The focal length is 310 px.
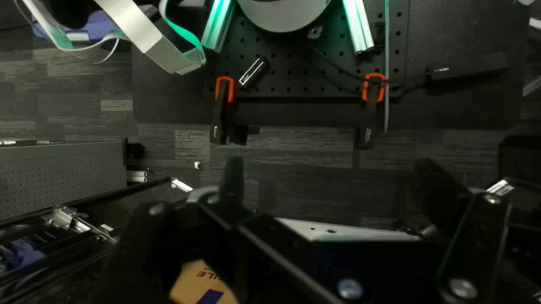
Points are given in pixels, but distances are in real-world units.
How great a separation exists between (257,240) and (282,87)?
1.377 feet

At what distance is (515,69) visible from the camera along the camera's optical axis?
42.5 centimetres

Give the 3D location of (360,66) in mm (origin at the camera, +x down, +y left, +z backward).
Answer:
(-128, -131, -460)

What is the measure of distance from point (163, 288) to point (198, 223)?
0.03 m

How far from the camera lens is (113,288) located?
7.4 centimetres

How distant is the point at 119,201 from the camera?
47.31 inches

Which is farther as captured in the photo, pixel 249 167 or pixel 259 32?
pixel 249 167

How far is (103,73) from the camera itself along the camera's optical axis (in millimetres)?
1828

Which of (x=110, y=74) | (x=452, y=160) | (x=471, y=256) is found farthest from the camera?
(x=110, y=74)

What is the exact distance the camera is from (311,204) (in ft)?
5.00

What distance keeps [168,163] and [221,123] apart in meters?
1.40

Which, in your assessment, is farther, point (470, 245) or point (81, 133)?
point (81, 133)

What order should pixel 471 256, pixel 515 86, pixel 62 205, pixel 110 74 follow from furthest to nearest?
pixel 110 74 > pixel 62 205 > pixel 515 86 > pixel 471 256

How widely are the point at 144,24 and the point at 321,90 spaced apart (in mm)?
258

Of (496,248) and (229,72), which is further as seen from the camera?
(229,72)

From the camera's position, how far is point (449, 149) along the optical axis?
4.404ft

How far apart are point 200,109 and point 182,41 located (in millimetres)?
111

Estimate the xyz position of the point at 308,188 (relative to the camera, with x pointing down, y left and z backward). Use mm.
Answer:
(173, -183, -1526)

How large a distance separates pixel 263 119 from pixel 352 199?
1.08m

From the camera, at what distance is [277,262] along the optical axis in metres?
0.08

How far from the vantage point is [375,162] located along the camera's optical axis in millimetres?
1432

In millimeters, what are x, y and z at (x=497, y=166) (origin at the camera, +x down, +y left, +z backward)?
(55, -946, -1299)

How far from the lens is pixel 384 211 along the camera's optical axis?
142.0cm
